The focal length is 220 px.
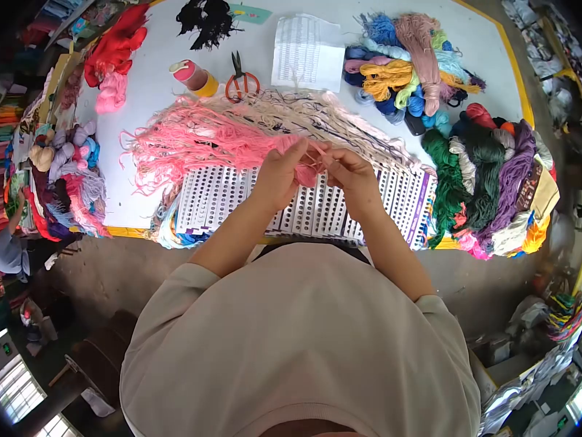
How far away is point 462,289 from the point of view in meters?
1.44

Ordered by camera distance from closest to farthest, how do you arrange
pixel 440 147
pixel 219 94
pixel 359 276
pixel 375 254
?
pixel 359 276 → pixel 375 254 → pixel 440 147 → pixel 219 94

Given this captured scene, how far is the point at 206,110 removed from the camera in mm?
615

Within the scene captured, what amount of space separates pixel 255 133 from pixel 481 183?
0.69m

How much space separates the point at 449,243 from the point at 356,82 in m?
0.63

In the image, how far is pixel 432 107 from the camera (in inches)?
19.69

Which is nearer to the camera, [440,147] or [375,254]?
[375,254]

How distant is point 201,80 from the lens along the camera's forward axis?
544 millimetres

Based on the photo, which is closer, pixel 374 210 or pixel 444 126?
pixel 374 210

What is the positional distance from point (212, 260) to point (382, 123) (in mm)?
609

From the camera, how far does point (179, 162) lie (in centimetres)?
67.6

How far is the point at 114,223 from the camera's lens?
78.3 cm

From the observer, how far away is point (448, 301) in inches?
59.55

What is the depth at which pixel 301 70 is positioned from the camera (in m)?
0.58

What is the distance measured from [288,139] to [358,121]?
1.229 feet

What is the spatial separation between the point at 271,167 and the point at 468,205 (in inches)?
23.72

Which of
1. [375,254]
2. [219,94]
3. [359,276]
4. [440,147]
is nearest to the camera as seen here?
[359,276]

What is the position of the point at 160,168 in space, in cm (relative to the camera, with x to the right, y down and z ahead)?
(-47.0, -18.3, 69.0)

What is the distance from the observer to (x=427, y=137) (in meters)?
0.58

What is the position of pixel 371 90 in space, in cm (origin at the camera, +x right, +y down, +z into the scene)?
(22.6, -36.9, 53.3)

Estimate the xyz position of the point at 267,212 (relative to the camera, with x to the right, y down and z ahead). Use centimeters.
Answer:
(-3.6, -0.9, 33.8)

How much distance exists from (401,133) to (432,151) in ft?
0.38

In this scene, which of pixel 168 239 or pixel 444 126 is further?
pixel 168 239
